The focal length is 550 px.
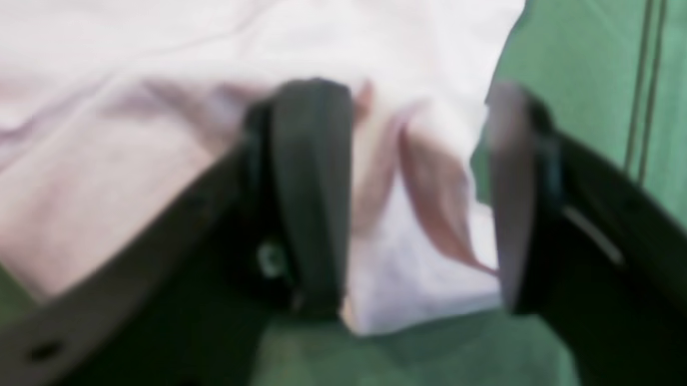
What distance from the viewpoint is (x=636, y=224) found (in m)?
0.071

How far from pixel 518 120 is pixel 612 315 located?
37 mm

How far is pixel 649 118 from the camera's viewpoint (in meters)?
0.202

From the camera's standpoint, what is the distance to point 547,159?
83mm

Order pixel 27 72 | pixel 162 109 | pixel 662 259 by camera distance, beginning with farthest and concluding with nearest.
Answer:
pixel 27 72
pixel 162 109
pixel 662 259

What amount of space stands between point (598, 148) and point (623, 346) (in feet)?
0.496

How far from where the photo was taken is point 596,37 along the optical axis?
0.211 m

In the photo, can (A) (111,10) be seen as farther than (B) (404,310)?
Yes

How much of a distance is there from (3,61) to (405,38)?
16.0 cm

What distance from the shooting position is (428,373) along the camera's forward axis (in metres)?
0.199

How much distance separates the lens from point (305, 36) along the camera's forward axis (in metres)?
0.217

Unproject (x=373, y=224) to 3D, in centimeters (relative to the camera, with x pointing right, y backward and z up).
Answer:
(0.9, -14.6, -0.8)

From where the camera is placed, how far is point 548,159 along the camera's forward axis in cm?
8.3

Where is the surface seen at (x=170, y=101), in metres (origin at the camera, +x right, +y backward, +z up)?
(-0.055, -0.185, 0.030)

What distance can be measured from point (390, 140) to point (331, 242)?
0.180 ft

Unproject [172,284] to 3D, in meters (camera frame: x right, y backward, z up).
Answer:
(-0.021, -0.074, -0.012)

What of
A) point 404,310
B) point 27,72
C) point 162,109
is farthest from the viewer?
point 27,72

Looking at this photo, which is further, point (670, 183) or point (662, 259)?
point (670, 183)

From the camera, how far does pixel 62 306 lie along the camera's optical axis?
7.0cm

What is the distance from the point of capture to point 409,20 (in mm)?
213

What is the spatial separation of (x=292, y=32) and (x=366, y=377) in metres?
0.134

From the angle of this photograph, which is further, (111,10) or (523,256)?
(111,10)

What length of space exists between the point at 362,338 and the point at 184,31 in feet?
0.461
